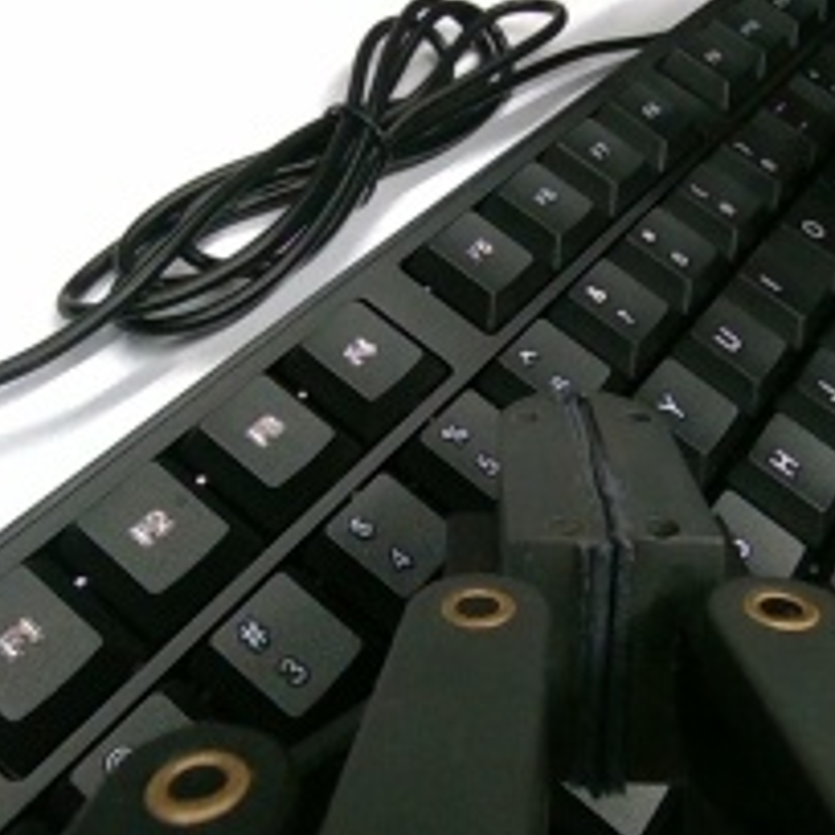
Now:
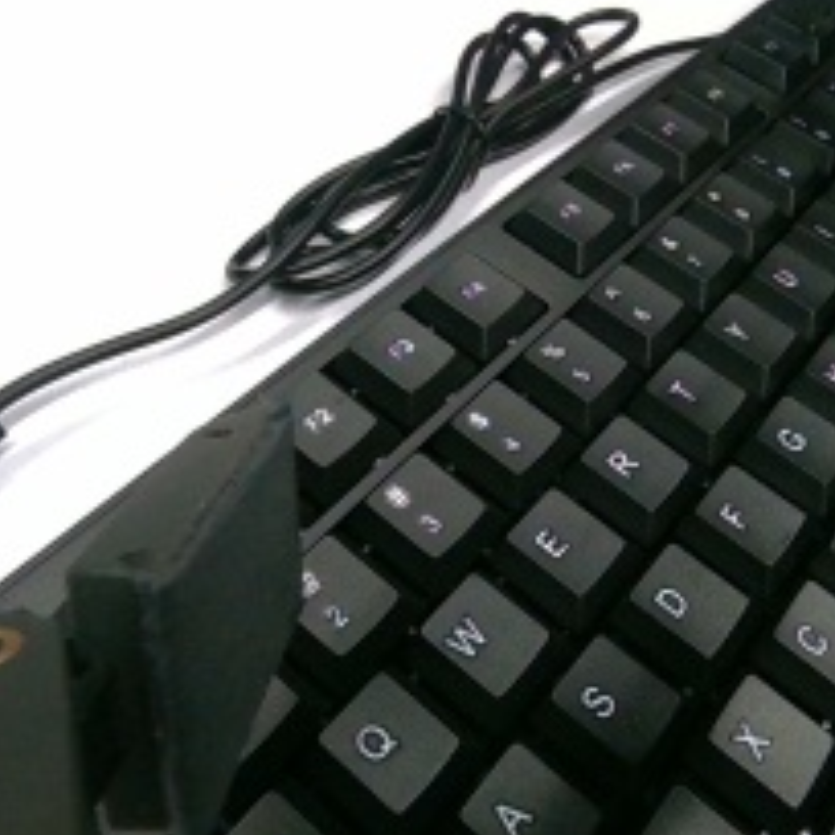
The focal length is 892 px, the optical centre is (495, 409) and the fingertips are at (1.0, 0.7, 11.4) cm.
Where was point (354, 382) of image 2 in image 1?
[205, 470]
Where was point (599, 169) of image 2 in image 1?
[517, 198]
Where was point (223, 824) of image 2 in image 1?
out of view
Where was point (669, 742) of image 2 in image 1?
out of view
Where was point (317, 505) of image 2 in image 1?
[147, 642]
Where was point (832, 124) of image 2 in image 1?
[779, 153]
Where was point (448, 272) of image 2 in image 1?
[329, 326]
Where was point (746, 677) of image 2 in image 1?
out of view
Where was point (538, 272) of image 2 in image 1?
[441, 326]
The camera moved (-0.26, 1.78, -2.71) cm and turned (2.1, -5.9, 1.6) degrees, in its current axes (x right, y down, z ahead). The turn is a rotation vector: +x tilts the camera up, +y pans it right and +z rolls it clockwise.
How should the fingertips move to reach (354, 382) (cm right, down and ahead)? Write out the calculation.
Match in image 1: (205, 470)
Lens distortion: small
Corrected for the turn = (205, 470) rotated by (-2.1, 5.9, -1.6) degrees = (305, 507)
Shift in y = 507 - 382 = 125 px
Pixels from centre = 507 - 409 = 98 px
Depth = (focal length * move down - pixels from centre * move ahead) / shift = (892 * 1.78 - 98 * (-2.71)) / 125 = (1587.76 - (-265.58)) / 125 = 1853.34 / 125 = 14.8 cm
Right of the camera = (x - centre x) * depth / focal length = (354 - 495) * 14.8 / 892 = -2.3 cm
Down from the camera = (y - centre y) * depth / focal length = (382 - 409) * 14.8 / 892 = -0.4 cm
Offset = (right, down, depth) - fingertips = (-2.3, -0.4, 14.8) - (1.0, 0.7, 11.4) = (-3.3, -1.1, 3.4) cm
Is that point where the fingertips would close? no
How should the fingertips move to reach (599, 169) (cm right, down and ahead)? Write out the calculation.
Match in image 1: (517, 198)
Lens distortion: small
Corrected for the turn = (517, 198) rotated by (-2.1, 5.9, -1.6) degrees = (603, 229)
Shift in y = 229 - 169 = 60 px
Pixels from centre = 229 - 409 = -180 px
Depth = (focal length * move down - pixels from centre * move ahead) / shift = (892 * 1.78 - (-180) * (-2.71)) / 60 = (1587.76 - 487.8) / 60 = 1099.96 / 60 = 18.3 cm
Right of the camera = (x - centre x) * depth / focal length = (599 - 495) * 18.3 / 892 = 2.1 cm
Down from the camera = (y - centre y) * depth / focal length = (169 - 409) * 18.3 / 892 = -4.9 cm
Offset = (right, down, depth) - fingertips = (2.1, -4.9, 18.3) - (1.0, 0.7, 11.4) = (1.1, -5.6, 6.9) cm
Is that point where the fingertips would close? no
